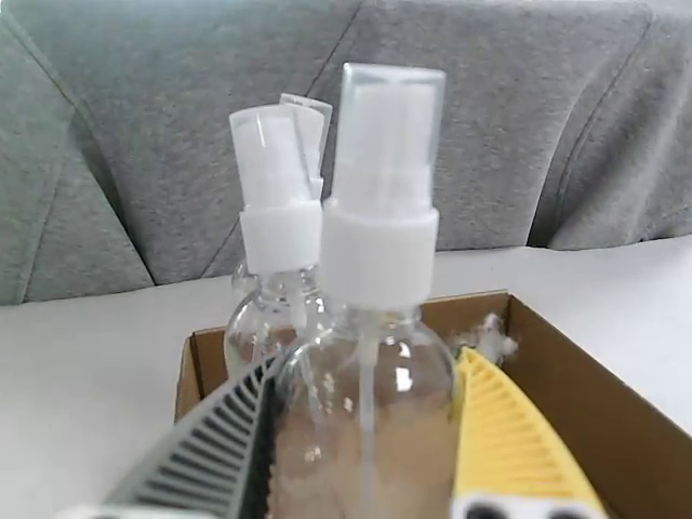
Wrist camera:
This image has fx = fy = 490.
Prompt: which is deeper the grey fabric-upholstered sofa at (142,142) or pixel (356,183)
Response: The grey fabric-upholstered sofa at (142,142) is further away.

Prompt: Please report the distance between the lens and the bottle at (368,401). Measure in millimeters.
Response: It's about 94 mm away.

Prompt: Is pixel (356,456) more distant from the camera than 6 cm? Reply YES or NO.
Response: YES

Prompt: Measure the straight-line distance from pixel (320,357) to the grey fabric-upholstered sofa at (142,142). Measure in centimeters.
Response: Approximately 30.9 cm.

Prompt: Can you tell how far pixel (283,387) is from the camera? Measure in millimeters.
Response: Maybe 103 mm.

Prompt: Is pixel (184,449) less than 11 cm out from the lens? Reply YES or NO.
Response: YES

